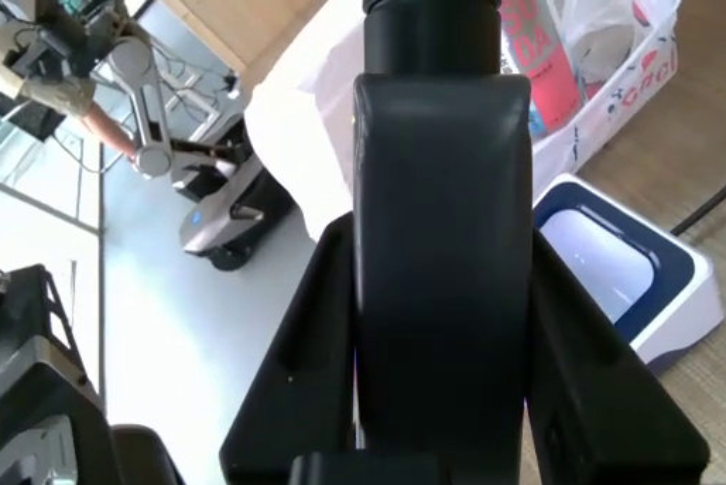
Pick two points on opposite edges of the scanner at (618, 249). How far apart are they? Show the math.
True span ~ 11.2 cm
Endpoints: (553, 181), (703, 338)
Apparent span = sqrt((703 - 553)**2 + (338 - 181)**2) = 217 px
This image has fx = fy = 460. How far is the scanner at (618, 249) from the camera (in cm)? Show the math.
Distance = focal length * true span / apparent span = 460 * 11.2 / 217 = 23.7 cm
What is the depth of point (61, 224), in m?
2.318
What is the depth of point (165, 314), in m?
1.817
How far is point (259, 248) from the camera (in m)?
1.633
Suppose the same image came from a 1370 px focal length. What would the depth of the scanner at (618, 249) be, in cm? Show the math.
Distance = focal length * true span / apparent span = 1370 * 11.2 / 217 = 70.7 cm
